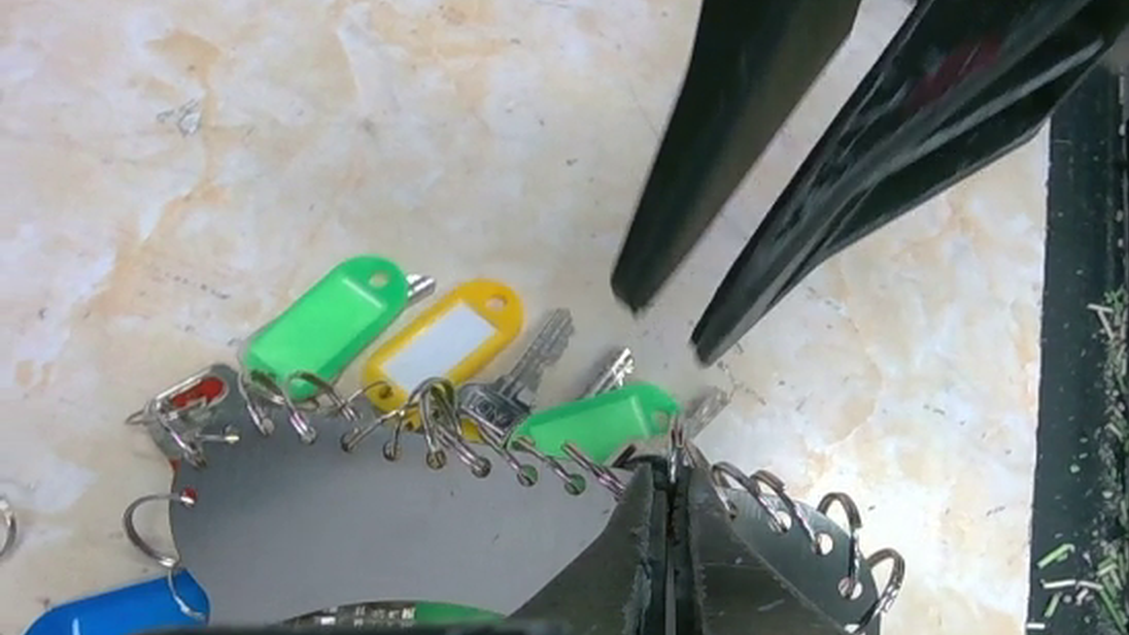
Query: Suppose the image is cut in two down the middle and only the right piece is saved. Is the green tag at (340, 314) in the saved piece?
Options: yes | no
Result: no
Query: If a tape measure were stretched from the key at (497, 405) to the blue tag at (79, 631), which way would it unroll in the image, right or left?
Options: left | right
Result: left
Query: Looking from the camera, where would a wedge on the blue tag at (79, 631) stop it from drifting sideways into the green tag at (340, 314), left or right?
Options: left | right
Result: right
